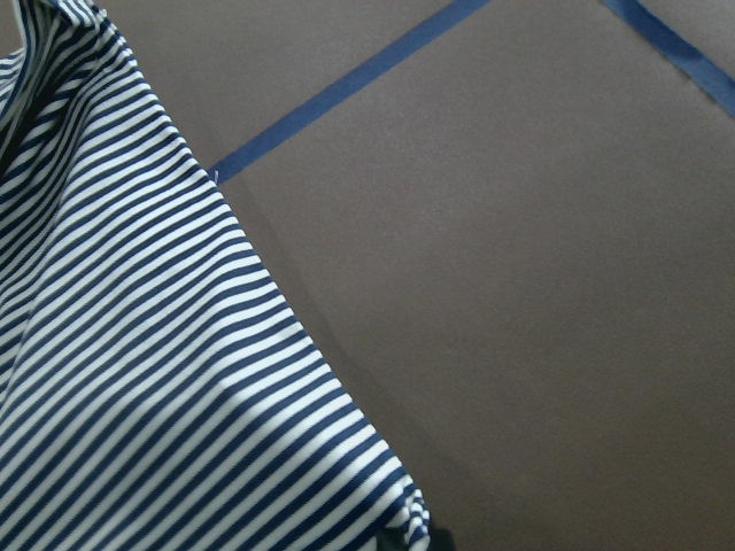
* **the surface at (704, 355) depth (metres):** 0.17
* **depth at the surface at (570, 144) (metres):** 0.20
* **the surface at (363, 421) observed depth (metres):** 0.16
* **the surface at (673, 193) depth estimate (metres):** 0.19
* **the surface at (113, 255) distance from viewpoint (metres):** 0.19
